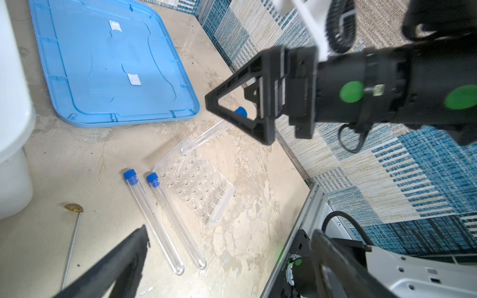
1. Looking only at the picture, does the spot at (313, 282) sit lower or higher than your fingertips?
lower
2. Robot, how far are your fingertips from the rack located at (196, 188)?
23.0 centimeters
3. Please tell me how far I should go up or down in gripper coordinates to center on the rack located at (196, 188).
down: 12.3 centimeters
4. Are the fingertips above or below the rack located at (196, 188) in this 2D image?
below
